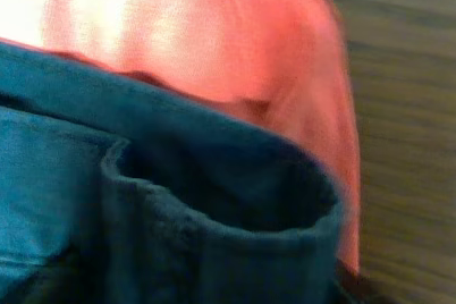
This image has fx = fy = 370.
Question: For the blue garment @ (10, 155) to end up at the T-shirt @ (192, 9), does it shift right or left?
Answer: right

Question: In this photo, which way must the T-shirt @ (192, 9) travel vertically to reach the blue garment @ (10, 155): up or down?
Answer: down

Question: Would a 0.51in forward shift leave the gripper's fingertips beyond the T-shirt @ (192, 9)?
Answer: no

